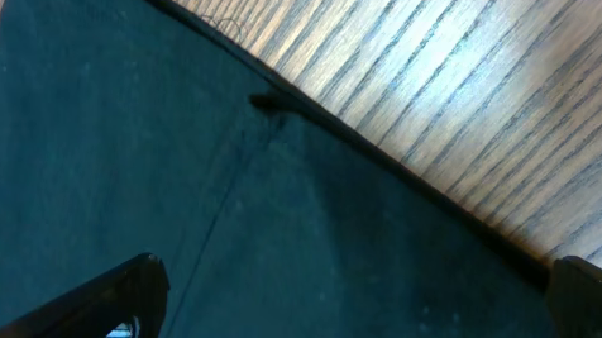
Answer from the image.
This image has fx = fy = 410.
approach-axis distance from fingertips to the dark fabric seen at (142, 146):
10.1 cm
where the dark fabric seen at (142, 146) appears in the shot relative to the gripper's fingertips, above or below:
Above
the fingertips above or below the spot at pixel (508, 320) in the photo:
Above
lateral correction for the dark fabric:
Left 10.3 cm
